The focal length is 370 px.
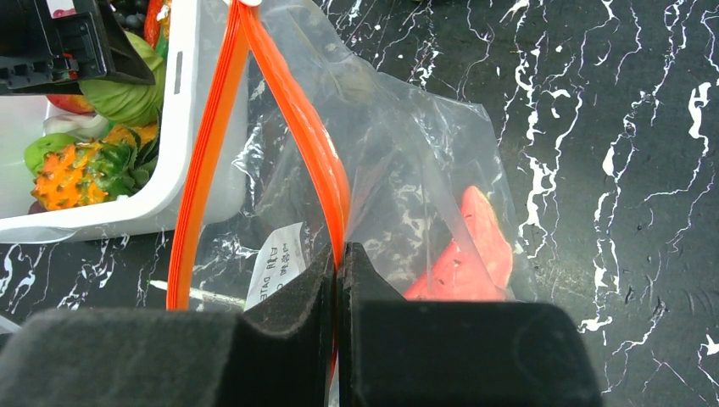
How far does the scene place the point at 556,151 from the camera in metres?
0.333

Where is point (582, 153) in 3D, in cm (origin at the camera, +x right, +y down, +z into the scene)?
(19.9, -4.9, 32.7)

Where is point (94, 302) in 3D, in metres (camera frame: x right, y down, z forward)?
(-0.309, 0.111, 0.423)

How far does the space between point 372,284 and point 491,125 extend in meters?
0.300

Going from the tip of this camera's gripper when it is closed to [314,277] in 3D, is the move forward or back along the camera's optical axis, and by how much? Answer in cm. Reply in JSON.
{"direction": "back", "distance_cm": 4.5}

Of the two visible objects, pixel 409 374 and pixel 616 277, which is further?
pixel 616 277

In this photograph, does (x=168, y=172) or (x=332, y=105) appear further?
(x=332, y=105)

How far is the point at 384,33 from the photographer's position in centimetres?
40.6

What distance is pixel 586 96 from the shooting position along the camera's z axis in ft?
1.105

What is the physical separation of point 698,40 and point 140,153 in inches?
20.91

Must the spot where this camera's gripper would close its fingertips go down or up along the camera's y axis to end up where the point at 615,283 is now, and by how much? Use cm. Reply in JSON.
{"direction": "down", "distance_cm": 4.5}

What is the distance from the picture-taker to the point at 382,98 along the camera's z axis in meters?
0.382

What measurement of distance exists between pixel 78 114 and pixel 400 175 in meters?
0.414

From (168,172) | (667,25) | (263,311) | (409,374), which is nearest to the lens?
(409,374)

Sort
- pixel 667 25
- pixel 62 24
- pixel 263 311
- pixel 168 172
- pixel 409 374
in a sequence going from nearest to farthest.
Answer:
pixel 409 374, pixel 263 311, pixel 168 172, pixel 62 24, pixel 667 25

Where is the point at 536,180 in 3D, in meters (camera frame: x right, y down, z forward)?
(0.160, -0.025, 0.332)

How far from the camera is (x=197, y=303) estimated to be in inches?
14.98

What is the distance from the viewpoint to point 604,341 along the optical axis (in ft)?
0.954

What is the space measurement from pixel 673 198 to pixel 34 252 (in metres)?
0.698

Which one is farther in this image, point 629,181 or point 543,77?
point 543,77

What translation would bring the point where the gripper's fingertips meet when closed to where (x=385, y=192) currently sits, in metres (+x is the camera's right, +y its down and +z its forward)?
(0.033, -0.031, 0.212)

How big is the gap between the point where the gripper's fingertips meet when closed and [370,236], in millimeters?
206

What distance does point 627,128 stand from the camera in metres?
0.322

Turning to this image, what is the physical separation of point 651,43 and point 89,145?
1.770ft

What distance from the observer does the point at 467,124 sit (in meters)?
0.361

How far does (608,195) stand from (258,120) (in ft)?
1.139

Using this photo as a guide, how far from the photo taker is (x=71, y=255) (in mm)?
448
